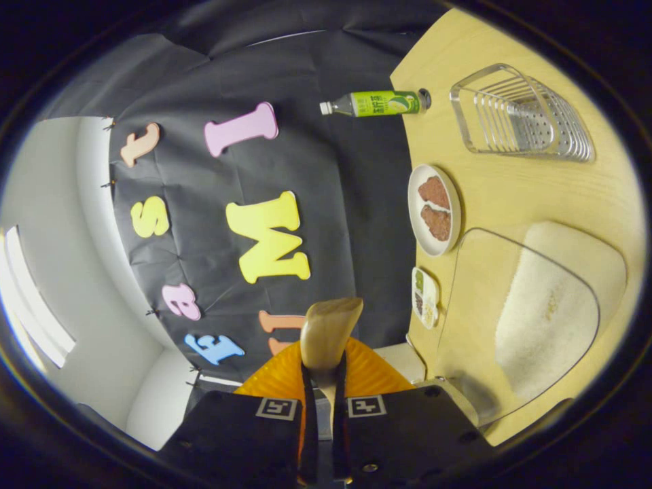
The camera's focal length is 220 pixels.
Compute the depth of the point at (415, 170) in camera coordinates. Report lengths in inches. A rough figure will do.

The point at (415, 170) sits about 18 in away.

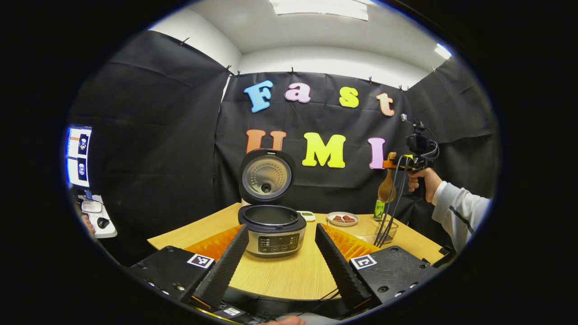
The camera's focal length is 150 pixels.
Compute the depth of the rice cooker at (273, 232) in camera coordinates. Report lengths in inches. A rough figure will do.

The rice cooker at (273, 232) sits about 15 in away.

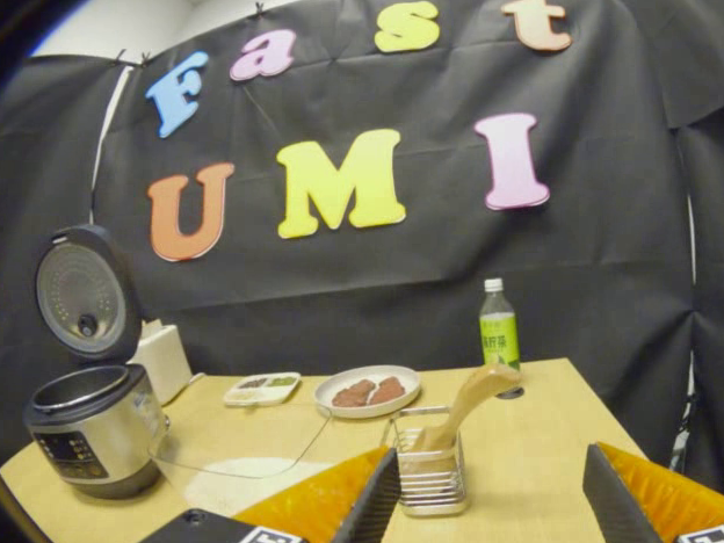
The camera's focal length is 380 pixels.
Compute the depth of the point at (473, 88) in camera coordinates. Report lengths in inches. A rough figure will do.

The point at (473, 88) sits about 36 in away.

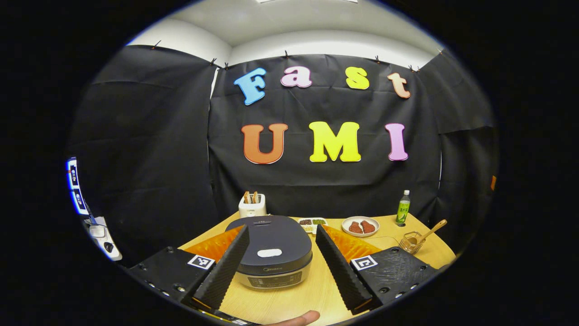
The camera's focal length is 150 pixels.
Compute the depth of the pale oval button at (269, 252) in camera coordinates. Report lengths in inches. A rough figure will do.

The pale oval button at (269, 252) sits about 10 in away.

